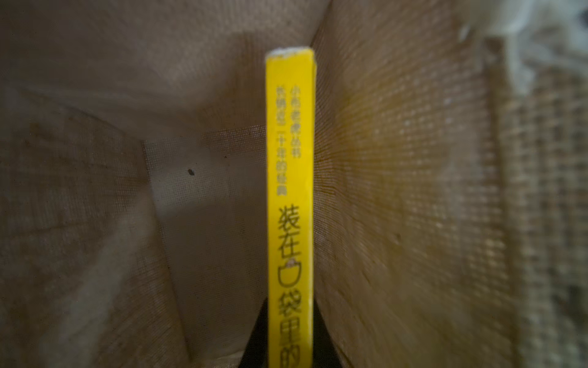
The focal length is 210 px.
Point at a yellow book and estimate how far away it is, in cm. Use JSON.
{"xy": [291, 67], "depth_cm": 5.5}
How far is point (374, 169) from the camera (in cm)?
6.9
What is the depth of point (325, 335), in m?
0.063
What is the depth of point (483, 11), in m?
0.041
